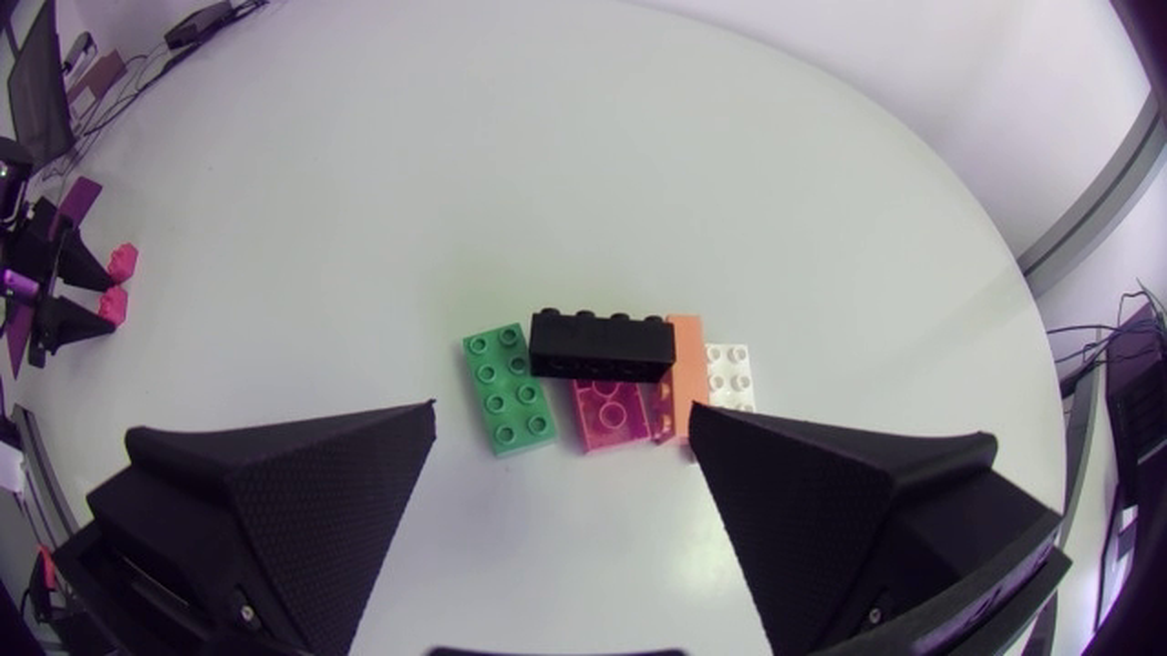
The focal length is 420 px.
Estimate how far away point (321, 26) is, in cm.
44.5
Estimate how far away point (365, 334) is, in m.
0.227
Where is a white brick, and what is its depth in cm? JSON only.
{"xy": [733, 372], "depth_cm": 21.1}
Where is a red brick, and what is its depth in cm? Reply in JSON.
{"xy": [615, 414], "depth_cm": 19.7}
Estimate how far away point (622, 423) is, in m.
0.192
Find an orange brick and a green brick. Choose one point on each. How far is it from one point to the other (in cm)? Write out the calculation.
Orange brick: pixel (688, 367), depth ~ 19.8 cm
Green brick: pixel (507, 387), depth ~ 20.0 cm
Offset in the image plane ~ 8.9 cm
Depth offset = 20.0 - 19.8 = 0.2 cm
Total distance = sqrt(offset in the image plane**2 + depth offset**2) = sqrt(8.9**2 + 0.2**2) = 8.9 cm
